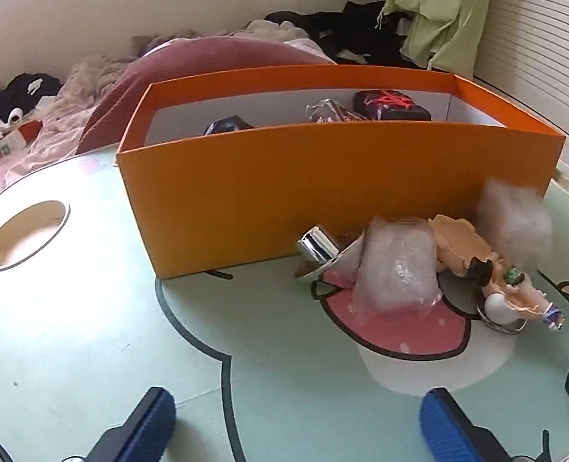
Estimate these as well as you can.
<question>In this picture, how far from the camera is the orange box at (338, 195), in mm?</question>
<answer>145 mm</answer>
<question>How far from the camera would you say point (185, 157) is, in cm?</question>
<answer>12.2 cm</answer>
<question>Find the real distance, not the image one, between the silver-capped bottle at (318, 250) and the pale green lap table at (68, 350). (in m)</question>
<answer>0.119 m</answer>
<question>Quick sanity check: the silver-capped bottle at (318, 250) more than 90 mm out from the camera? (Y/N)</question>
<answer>Y</answer>
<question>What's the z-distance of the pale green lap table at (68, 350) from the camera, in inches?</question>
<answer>5.1 in</answer>
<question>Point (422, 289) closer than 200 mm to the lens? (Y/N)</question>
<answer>Y</answer>
